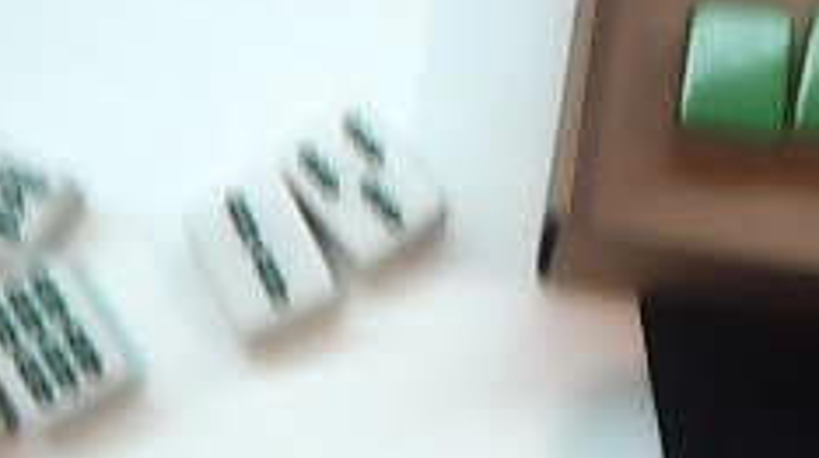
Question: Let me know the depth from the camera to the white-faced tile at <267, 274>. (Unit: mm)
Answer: It's roughly 464 mm from the lens.

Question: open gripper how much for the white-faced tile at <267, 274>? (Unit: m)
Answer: About 0.034 m, judging by the image.

